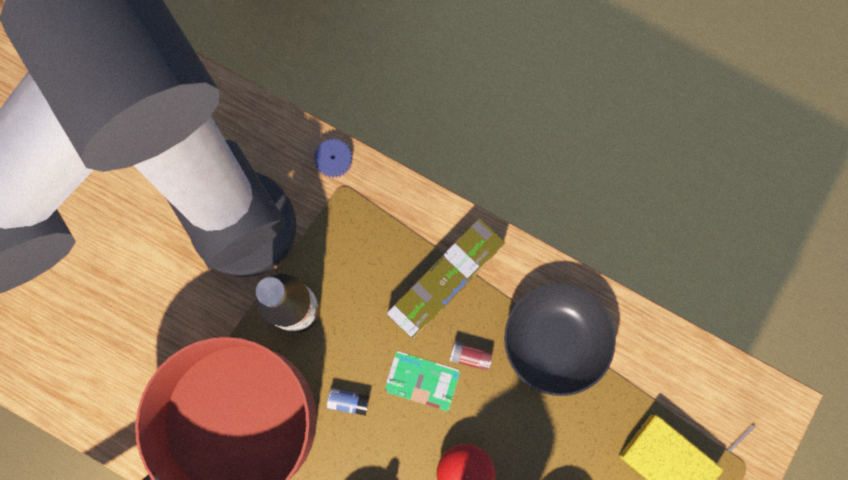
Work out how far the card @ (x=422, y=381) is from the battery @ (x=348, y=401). 0.10 meters.
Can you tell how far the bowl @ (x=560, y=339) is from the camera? 1.22 meters.
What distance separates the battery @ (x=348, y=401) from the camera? 1.18 meters.
